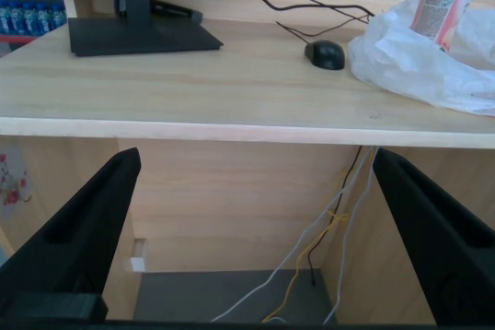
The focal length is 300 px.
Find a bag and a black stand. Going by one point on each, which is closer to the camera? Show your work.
Bag: at (440, 62), depth ≈ 31.6 cm
Black stand: at (141, 35), depth ≈ 46.6 cm
Depths: 31.6 < 46.6
Answer: bag
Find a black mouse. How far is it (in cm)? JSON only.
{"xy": [324, 54], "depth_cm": 46.2}
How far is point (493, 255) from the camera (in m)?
0.077
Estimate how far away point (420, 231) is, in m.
0.098
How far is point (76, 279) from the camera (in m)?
0.077
